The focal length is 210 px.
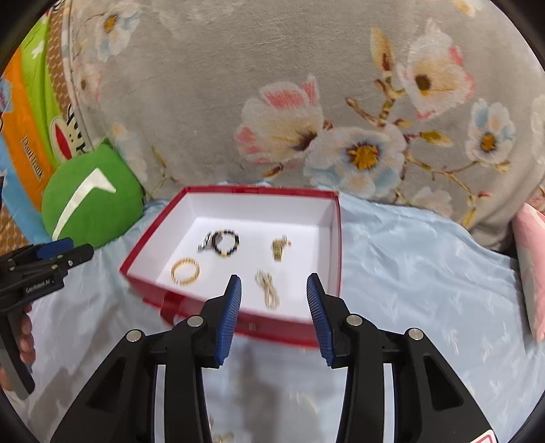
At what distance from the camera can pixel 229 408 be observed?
7.49 inches

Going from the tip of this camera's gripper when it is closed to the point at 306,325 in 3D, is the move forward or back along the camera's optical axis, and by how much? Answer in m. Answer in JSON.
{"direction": "forward", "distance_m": 0.079}

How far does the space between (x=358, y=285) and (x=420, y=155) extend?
0.289m

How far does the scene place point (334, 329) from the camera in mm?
73

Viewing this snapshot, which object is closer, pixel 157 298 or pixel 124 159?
pixel 157 298

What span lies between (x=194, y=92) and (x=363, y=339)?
44.5 centimetres

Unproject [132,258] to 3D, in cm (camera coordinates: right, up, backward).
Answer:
(-23.9, -4.9, -29.8)

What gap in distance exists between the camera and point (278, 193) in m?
0.397

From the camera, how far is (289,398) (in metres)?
0.202

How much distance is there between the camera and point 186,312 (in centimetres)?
27.0

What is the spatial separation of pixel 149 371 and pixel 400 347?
0.096 m

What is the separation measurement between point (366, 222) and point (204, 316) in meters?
0.387

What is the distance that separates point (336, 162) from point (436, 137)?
0.226 meters

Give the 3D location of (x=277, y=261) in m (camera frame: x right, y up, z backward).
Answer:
(0.007, -0.058, -0.376)

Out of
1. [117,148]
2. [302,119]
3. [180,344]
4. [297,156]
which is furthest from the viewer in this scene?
[117,148]

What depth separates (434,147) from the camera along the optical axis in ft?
1.016

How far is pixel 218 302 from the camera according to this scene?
9.1cm

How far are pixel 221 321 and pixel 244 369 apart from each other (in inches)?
8.71

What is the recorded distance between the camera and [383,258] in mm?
354

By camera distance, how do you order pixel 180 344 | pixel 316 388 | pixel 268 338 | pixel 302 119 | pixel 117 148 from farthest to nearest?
pixel 117 148, pixel 302 119, pixel 268 338, pixel 316 388, pixel 180 344

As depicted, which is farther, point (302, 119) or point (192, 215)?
point (192, 215)

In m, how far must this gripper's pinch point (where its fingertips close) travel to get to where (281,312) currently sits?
0.197

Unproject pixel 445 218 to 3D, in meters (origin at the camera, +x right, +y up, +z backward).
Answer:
(0.421, 0.025, -0.393)

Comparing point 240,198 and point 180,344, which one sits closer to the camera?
point 180,344

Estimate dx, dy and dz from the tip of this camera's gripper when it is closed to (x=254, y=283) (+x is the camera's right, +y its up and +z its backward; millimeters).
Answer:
(-33, -54, -218)

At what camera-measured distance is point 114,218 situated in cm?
45.9

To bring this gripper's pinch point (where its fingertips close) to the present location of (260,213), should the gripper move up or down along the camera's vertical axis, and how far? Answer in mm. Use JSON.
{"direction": "up", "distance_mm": 69}
